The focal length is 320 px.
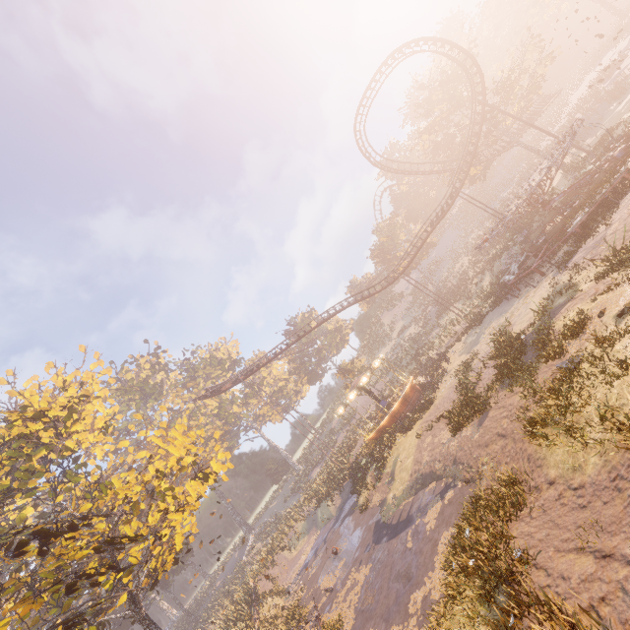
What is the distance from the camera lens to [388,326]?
71500 millimetres

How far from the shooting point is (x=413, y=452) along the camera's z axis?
18875mm

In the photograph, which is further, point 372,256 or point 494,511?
point 372,256

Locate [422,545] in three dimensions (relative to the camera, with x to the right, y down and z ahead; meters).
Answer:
(4.06, 8.70, 11.88)

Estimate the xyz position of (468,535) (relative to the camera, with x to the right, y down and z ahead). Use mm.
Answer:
(3990, 5735, 8211)

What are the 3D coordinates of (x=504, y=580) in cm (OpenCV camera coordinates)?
(393, 551, 654)

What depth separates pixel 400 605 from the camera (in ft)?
34.7

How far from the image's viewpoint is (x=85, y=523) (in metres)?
12.8

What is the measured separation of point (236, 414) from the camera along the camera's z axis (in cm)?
5872

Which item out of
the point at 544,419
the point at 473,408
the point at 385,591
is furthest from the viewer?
the point at 473,408

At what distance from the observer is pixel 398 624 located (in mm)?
9984

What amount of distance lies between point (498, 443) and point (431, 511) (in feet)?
14.6

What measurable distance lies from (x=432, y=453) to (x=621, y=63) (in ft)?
190

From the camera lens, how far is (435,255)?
7400cm

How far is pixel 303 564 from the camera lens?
89.1 ft

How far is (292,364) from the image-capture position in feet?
235

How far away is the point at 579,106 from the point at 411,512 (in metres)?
57.7

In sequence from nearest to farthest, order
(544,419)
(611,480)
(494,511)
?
(611,480), (494,511), (544,419)

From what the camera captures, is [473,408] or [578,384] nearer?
[578,384]

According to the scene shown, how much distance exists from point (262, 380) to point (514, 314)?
5032 centimetres

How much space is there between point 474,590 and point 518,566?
1.47 meters

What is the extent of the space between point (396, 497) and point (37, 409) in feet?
61.6

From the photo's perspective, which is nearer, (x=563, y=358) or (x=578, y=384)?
(x=578, y=384)
